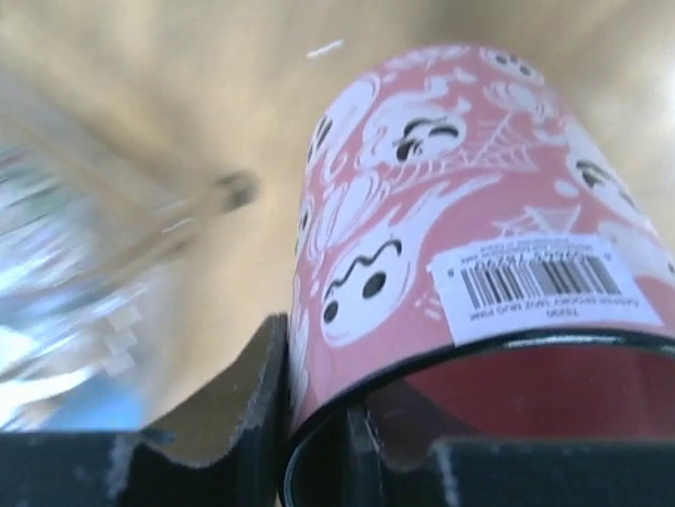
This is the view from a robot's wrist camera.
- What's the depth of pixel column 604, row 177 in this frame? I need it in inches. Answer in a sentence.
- In camera coordinates, pixel column 604, row 177 has a depth of 4.6 inches.
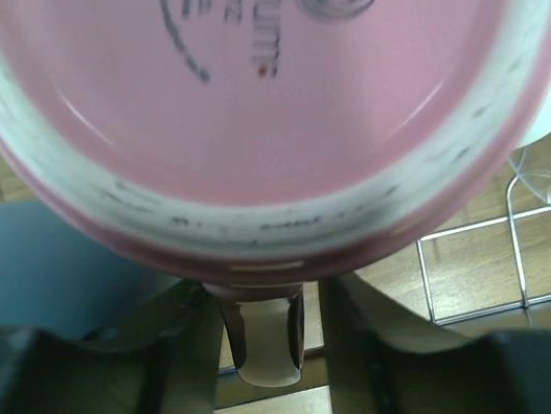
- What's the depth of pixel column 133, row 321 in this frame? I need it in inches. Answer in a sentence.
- In camera coordinates, pixel column 133, row 321 has a depth of 3.3 inches.
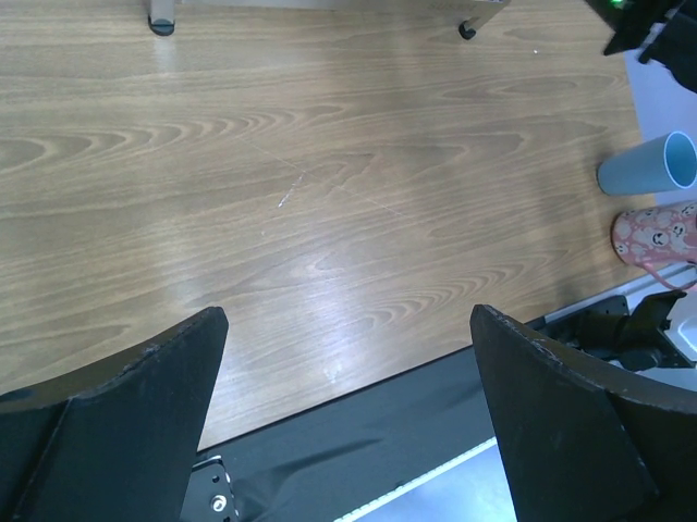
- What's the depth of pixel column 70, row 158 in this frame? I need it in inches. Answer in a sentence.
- In camera coordinates, pixel column 70, row 158 has a depth of 14.5 inches.
